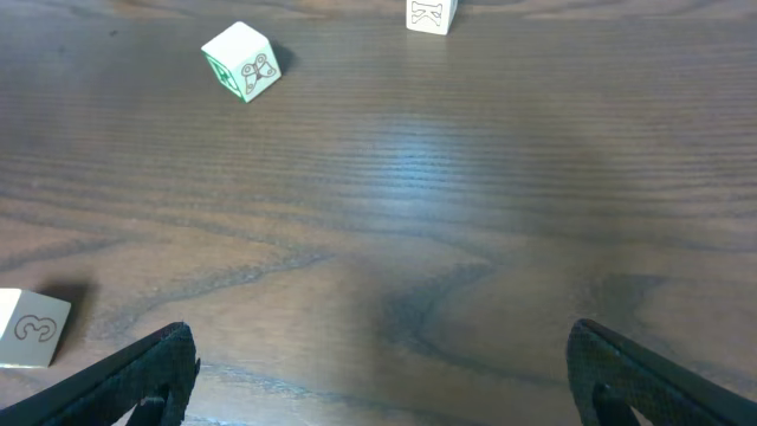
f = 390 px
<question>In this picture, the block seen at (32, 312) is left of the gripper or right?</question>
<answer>left</answer>
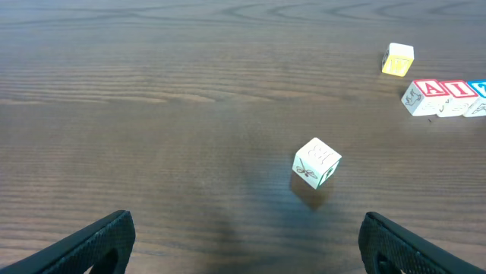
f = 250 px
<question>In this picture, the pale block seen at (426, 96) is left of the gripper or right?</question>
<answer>right</answer>
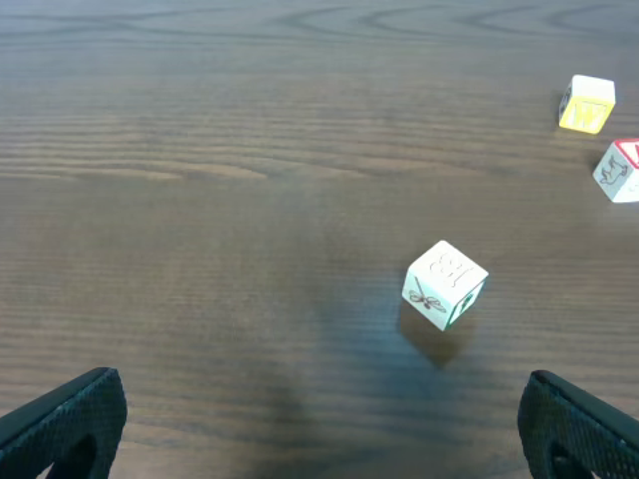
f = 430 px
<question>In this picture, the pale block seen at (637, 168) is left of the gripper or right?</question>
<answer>right</answer>
